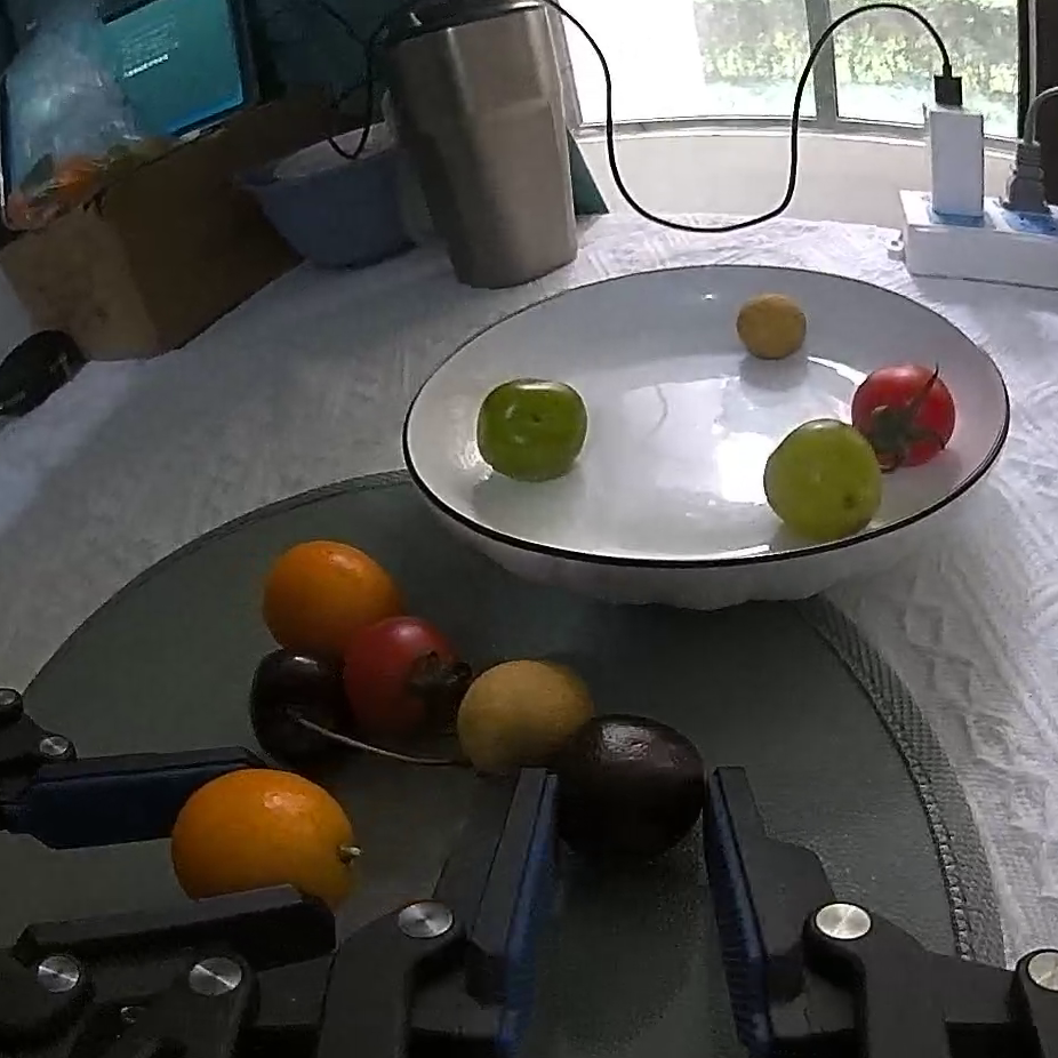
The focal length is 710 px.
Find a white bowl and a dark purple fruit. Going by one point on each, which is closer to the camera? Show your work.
White bowl: pixel (660, 513), depth: about 19.1 cm
Dark purple fruit: pixel (628, 776), depth: about 11.5 cm
Comparison: 11.5 < 19.1
Closer to the camera: dark purple fruit
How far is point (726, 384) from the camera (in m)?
0.234
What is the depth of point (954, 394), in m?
0.187
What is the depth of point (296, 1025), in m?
0.062
